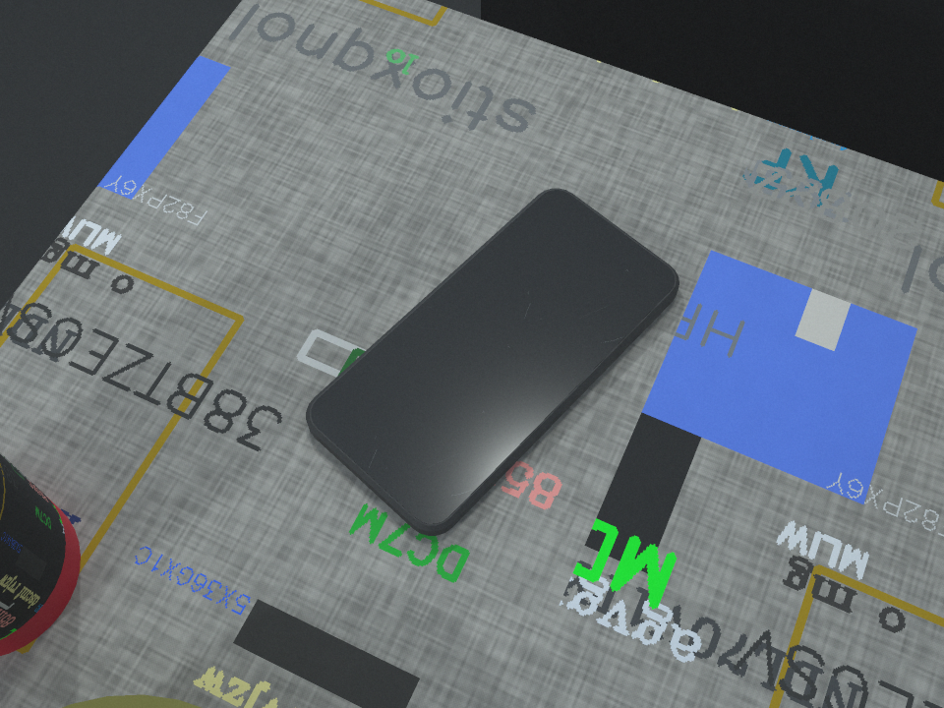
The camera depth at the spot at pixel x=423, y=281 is 399 mm.
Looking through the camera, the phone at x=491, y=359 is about 375 mm away.
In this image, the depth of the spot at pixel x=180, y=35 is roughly 1606 mm.
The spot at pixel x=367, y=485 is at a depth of 358 mm.
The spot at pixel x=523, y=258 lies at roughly 395 mm from the camera.
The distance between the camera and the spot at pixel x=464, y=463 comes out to 356 mm.
